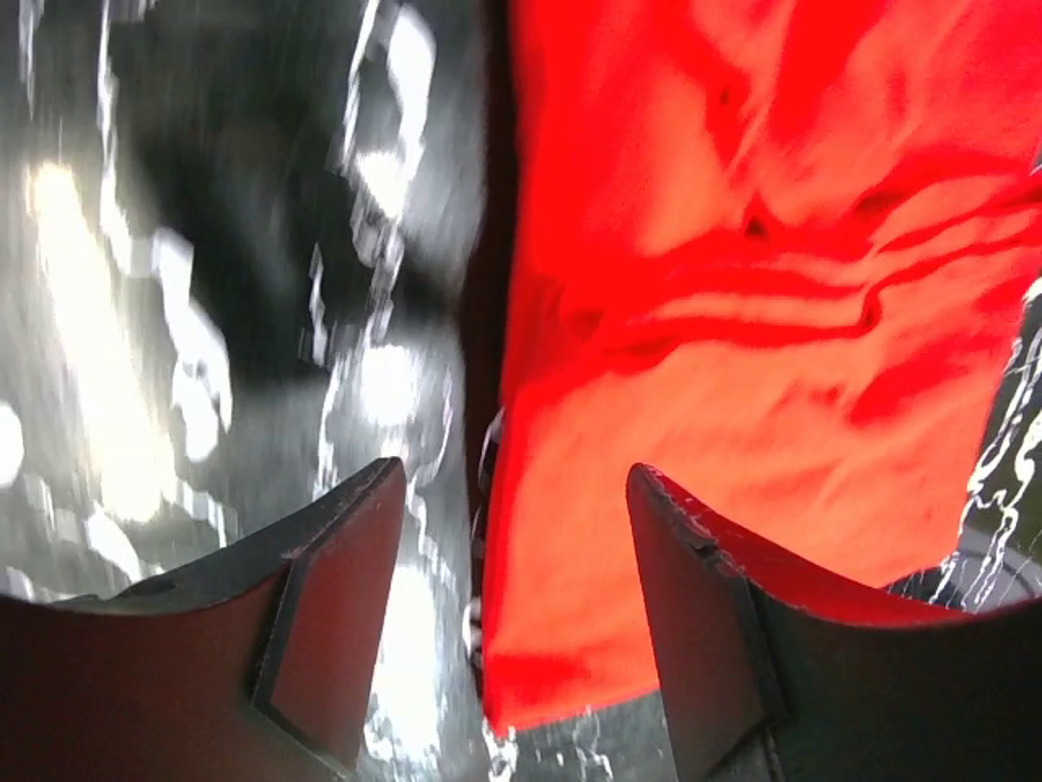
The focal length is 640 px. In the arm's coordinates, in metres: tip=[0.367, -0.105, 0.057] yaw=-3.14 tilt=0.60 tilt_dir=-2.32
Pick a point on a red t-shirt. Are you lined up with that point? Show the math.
Red t-shirt: pixel (733, 325)
Spot straight below the gripper: (448, 399)
Error right in the image ≈ 0.083 m
Error up in the image ≈ 0.021 m
Image right, in the arm's axes = (cos(yaw), sin(yaw)) = (cos(-3.14), sin(-3.14)) = (-1.000, -0.002)
Image up, in the arm's axes = (-sin(yaw), cos(yaw)) = (0.002, -1.000)
Move = error right · image right + error up · image up = 0.083 · (-1.000, -0.002) + 0.021 · (0.002, -1.000) = (-0.083, -0.021) m
Target = tip + move = (0.367, -0.105) + (-0.083, -0.021) = (0.284, -0.126) m
Length of the move = √((-0.083)² + (-0.021)²) = 0.086 m
Lined up (within 0.02 m)? 0.086 ≥ 0.02, so no
